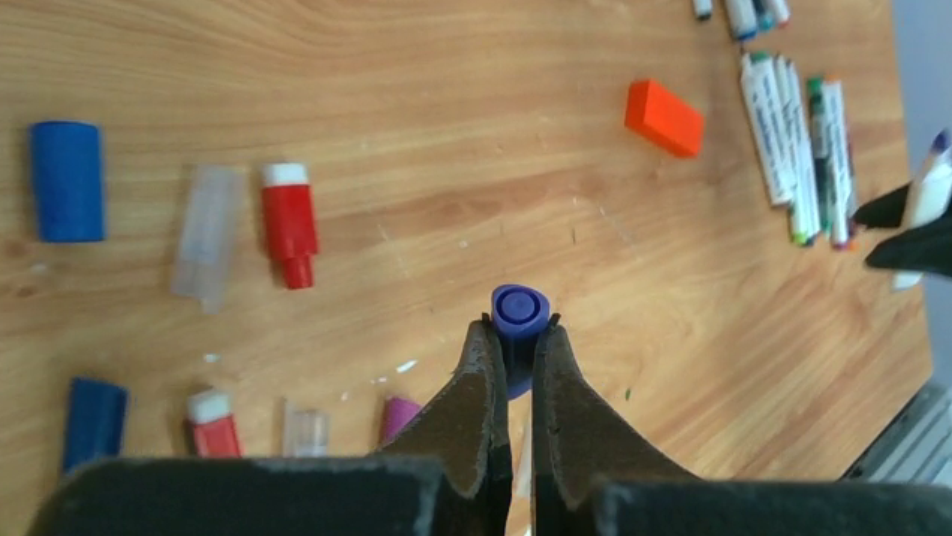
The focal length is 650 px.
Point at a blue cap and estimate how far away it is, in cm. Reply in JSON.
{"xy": [66, 153], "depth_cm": 16.4}
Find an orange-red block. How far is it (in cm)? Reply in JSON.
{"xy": [660, 119], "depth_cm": 33.6}
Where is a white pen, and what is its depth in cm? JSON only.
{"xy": [934, 183], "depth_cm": 23.6}
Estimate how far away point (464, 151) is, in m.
0.27
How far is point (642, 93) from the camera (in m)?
0.33
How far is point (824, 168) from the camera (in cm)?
48.2
